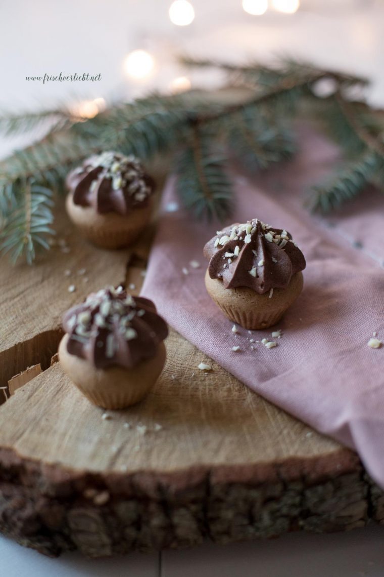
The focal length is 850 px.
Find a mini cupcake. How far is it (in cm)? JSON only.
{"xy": [112, 346], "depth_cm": 35.0}
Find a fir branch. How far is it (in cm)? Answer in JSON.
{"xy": [274, 72], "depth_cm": 55.0}
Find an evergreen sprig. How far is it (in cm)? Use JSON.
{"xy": [203, 176], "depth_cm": 47.4}
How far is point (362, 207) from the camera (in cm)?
48.5
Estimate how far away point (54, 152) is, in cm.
48.5
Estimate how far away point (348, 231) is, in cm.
47.1
